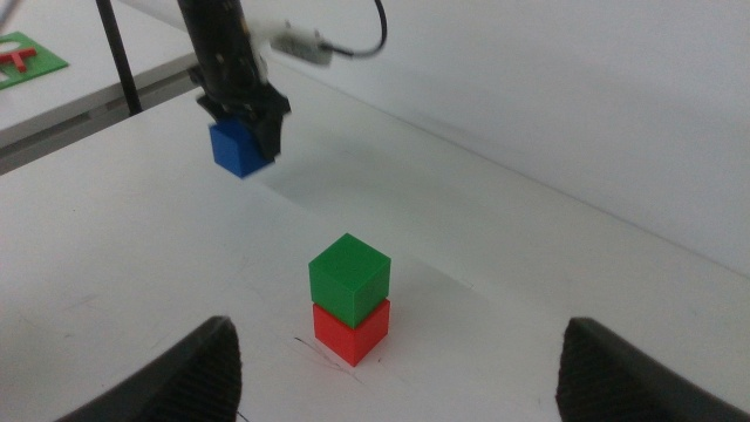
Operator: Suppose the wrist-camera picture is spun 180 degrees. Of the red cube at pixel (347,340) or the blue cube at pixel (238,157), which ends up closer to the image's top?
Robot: the red cube
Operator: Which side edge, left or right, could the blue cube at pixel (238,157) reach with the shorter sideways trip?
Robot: left
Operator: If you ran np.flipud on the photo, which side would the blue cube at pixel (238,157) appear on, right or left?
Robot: left
